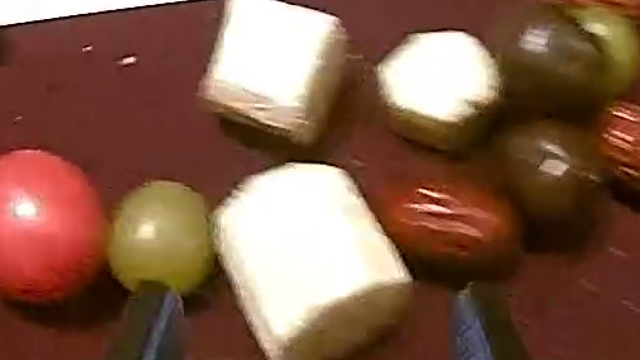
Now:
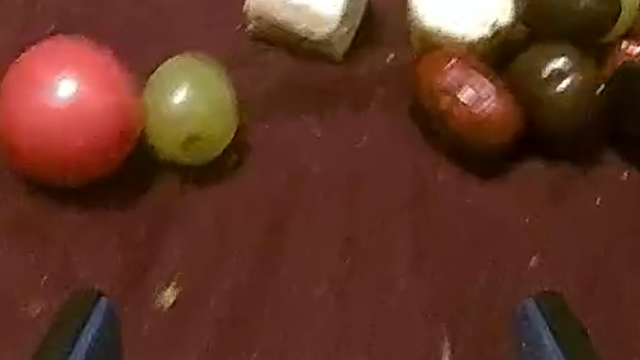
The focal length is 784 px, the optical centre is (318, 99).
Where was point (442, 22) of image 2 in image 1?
[418, 102]
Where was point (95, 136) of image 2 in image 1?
[61, 258]
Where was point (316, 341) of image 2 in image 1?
out of view
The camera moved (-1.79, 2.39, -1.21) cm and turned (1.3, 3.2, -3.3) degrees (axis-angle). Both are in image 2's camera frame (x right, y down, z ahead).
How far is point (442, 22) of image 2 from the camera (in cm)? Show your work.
In image 1: (418, 102)
Lens distortion: small
Corrected for the turn = (418, 102) rotated by (-1.3, -3.2, 3.3) degrees = (373, 124)
Shift in y = 124 - 22 = 102 px
Pixels from centre = 124 - 99 = 25 px
Depth = (focal length * move down - pixels from centre * move ahead) / shift = (784 * 2.39 - 25 * (-1.21)) / 102 = (1873.76 - (-30.25)) / 102 = 1904.01 / 102 = 18.7 cm
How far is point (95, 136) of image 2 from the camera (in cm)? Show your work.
In image 1: (61, 258)
Lens distortion: too large to triangulate
Estimated depth ~ 15.4 cm
